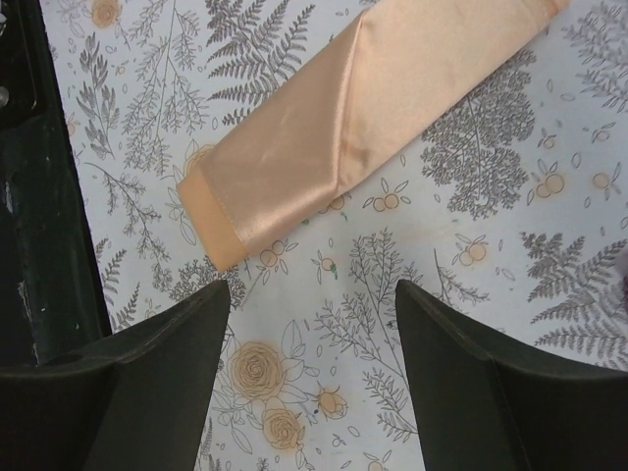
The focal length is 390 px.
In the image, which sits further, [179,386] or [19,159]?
[19,159]

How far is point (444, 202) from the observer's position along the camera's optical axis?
0.242m

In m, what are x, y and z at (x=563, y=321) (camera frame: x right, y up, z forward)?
(0.144, -0.047, 0.220)

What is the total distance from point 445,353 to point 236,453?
0.740 ft

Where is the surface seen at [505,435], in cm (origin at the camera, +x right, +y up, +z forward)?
(3.2, -3.3, 6.4)

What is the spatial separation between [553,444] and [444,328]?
0.039 metres

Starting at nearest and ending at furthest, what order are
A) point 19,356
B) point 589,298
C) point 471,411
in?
point 471,411
point 589,298
point 19,356

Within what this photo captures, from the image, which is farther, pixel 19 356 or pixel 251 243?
pixel 19 356

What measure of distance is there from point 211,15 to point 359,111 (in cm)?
15.2

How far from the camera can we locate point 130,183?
30.1 centimetres

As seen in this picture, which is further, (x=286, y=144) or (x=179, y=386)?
(x=286, y=144)

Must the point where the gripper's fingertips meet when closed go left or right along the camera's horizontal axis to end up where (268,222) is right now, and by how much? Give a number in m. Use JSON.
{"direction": "left", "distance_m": 0.026}

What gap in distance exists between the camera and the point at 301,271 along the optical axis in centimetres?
26.2

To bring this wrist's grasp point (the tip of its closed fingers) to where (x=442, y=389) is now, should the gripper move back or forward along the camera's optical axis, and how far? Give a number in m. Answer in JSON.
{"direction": "back", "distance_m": 0.054}

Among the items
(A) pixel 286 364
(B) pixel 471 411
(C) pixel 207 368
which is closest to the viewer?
(B) pixel 471 411

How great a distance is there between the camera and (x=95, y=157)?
1.022 feet

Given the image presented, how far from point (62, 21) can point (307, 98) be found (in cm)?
25.2

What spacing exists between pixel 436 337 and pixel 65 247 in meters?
0.319

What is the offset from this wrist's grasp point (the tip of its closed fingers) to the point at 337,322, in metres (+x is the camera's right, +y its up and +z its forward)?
(0.016, -0.035, 0.104)

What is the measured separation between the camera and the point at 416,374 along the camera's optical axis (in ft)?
0.393

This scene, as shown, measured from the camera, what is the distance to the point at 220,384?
271 mm

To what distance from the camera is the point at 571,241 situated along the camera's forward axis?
0.730ft

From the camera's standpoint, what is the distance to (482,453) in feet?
0.242

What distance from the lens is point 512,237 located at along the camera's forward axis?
0.231 metres

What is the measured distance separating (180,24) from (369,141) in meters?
0.190

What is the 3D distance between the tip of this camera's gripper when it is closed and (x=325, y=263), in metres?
0.109

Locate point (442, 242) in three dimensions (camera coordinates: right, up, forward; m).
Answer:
(0.080, -0.002, 0.240)
